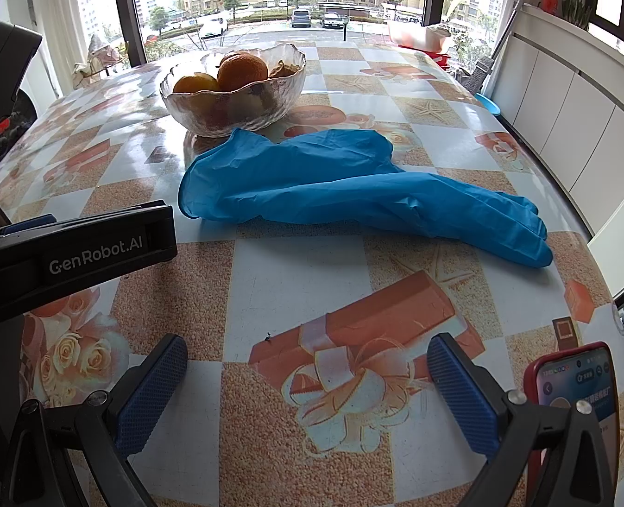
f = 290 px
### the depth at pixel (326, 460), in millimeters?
85 millimeters.

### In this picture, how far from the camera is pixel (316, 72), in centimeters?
29.4 centimeters.

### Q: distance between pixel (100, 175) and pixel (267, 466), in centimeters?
23.9 centimeters.

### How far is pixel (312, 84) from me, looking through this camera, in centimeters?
27.1 centimeters.

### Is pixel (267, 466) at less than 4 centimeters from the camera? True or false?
False.

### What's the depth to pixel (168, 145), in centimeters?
20.3 centimeters.

